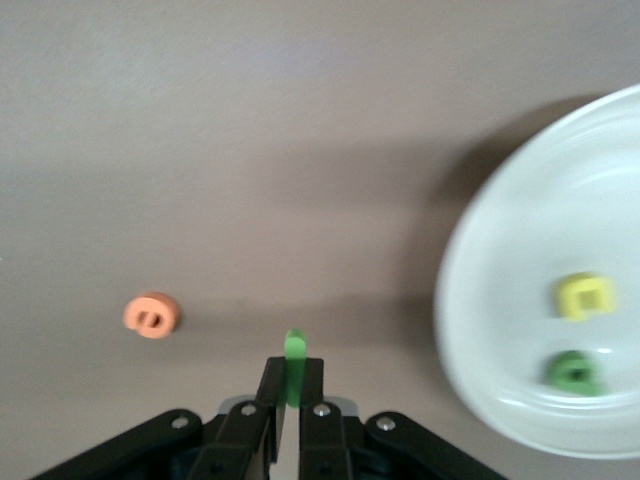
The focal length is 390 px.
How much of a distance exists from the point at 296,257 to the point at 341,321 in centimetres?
4.6

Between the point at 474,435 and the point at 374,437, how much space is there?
0.175 metres

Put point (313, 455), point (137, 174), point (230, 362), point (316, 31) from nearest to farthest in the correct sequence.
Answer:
point (313, 455), point (316, 31), point (137, 174), point (230, 362)

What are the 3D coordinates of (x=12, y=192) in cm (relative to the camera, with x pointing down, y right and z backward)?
(-2.6, -16.3, -20.2)

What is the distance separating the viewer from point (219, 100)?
0.612 feet

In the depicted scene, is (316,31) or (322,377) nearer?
(322,377)

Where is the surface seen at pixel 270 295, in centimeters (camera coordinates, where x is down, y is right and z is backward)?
(3.0, -2.9, -21.7)

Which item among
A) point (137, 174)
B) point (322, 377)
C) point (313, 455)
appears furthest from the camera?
point (137, 174)

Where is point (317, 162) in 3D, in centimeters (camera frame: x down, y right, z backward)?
(-4.0, -0.3, -19.5)

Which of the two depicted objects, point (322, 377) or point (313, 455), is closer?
point (313, 455)

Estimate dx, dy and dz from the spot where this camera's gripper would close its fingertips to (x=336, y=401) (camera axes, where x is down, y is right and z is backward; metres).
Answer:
(0.032, 0.019, -0.059)

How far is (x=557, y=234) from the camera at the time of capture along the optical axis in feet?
0.650

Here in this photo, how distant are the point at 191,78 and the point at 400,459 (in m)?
0.179

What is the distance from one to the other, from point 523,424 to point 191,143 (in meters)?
0.238

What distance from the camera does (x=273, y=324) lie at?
22.2 cm

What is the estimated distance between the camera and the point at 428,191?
0.198 m

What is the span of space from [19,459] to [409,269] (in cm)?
28.3

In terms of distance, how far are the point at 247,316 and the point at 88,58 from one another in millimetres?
152

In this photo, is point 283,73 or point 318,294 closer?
point 283,73

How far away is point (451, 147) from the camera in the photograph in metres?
0.191

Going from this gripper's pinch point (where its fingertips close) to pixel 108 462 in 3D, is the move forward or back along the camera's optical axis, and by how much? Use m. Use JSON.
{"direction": "back", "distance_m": 0.069}

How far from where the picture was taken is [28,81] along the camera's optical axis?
186 millimetres

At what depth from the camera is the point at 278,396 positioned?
13.0cm

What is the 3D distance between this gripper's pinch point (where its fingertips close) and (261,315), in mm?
64

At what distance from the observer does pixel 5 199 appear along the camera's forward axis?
0.203m

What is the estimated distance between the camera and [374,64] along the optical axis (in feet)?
0.594

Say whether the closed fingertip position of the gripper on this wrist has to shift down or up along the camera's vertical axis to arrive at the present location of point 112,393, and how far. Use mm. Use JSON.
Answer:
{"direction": "down", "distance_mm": 35}
